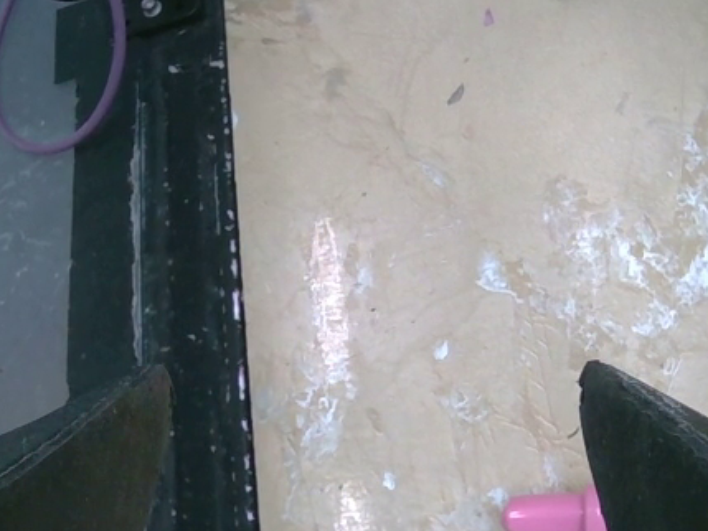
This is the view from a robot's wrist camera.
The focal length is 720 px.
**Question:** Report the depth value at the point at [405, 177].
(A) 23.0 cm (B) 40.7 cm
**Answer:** B

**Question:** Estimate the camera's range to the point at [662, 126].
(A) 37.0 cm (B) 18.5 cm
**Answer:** A

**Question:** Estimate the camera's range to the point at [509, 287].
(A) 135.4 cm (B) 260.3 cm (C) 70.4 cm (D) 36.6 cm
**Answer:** D

